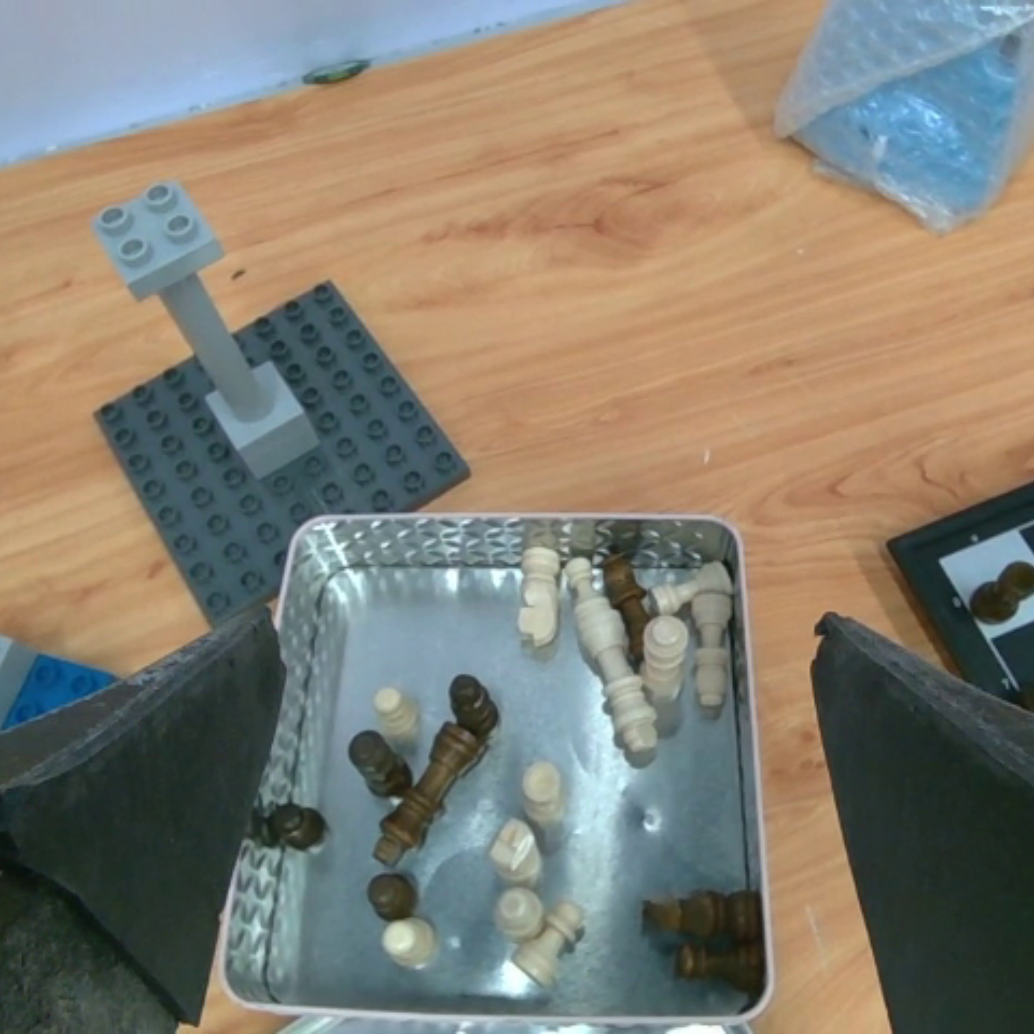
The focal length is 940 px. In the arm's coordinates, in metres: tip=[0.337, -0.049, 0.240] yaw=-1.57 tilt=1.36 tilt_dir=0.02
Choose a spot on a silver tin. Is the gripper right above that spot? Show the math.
Silver tin: pixel (401, 582)
Spot straight below the gripper: (594, 837)
Error right in the image ≈ -0.080 m
Error up in the image ≈ 0.103 m
Image right, in the arm's axes = (cos(yaw), sin(yaw)) = (cos(-1.57), sin(-1.57)) = (0.001, -1.000)
Image up, in the arm's axes = (-sin(yaw), cos(yaw)) = (1.000, 0.001)
Move = error right · image right + error up · image up = -0.080 · (0.001, -1.000) + 0.103 · (1.000, 0.001) = (0.103, 0.080) m
Goal = tip + move = (0.337, -0.049) + (0.103, 0.080) = (0.440, 0.031) m
Distance to move = √(0.103² + 0.080²) = 0.130 m
Lined up (within 0.02 m)? 0.130 ≥ 0.02, so no
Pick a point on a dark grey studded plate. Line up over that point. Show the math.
Dark grey studded plate: pixel (382, 464)
Spot straight below the gripper: (594, 837)
Error right in the image ≈ -0.092 m
Error up in the image ≈ 0.157 m
Image right, in the arm's axes = (cos(yaw), sin(yaw)) = (cos(-1.57), sin(-1.57)) = (0.001, -1.000)
Image up, in the arm's axes = (-sin(yaw), cos(yaw)) = (1.000, 0.001)
Move = error right · image right + error up · image up = -0.092 · (0.001, -1.000) + 0.157 · (1.000, 0.001) = (0.157, 0.092) m
Goal = tip + move = (0.337, -0.049) + (0.157, 0.092) = (0.494, 0.043) m
Distance to move = √(0.157² + 0.092²) = 0.182 m
Already lined up (within 0.02 m)? 0.182 ≥ 0.02, so no
